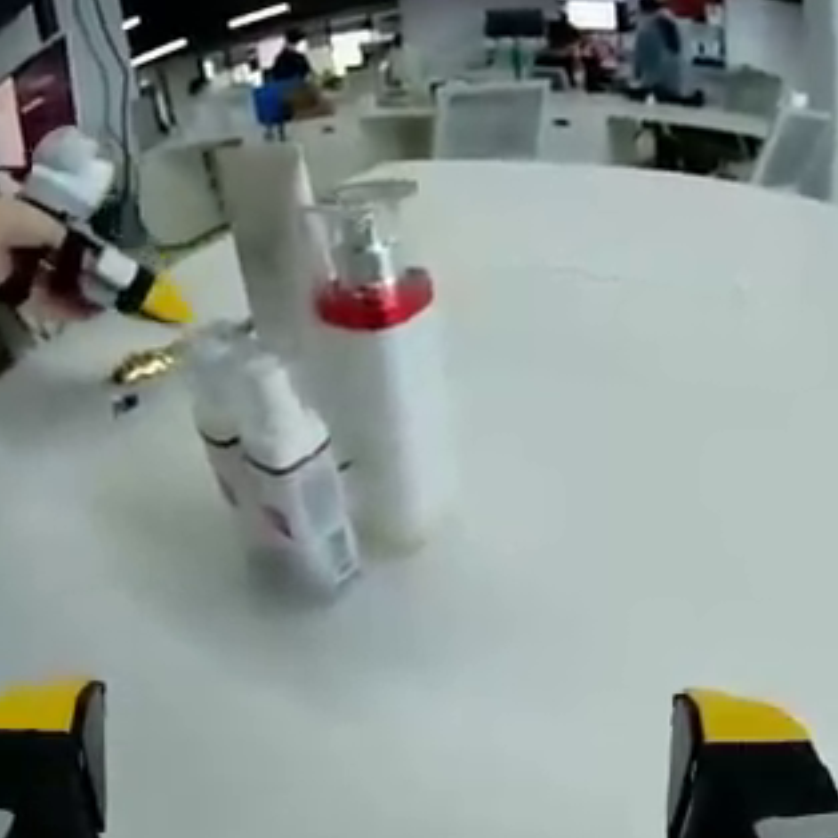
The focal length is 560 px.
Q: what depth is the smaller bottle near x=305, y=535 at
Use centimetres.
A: The camera is 22.5 centimetres from the smaller bottle near x=305, y=535.
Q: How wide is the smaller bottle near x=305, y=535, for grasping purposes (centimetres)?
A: Around 3.5 centimetres across.
